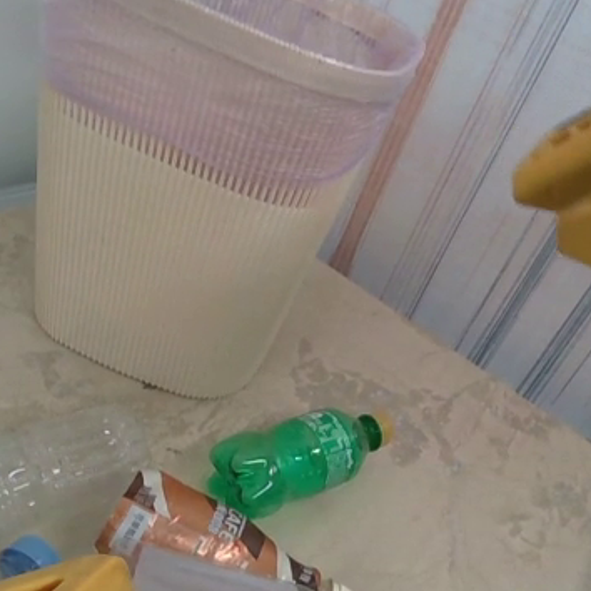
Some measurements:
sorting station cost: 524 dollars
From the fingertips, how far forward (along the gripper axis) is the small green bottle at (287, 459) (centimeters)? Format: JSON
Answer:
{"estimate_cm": 30.9}
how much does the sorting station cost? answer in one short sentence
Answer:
the sorting station costs 524 dollars.
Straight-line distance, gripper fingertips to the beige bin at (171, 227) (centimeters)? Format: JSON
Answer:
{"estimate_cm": 39.6}
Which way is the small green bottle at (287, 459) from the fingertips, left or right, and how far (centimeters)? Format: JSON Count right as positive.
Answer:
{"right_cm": -5.6}
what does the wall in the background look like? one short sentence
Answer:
it's a pale wall with coloured stripes running along it.
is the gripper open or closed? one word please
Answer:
open
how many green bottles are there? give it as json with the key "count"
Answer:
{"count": 1}
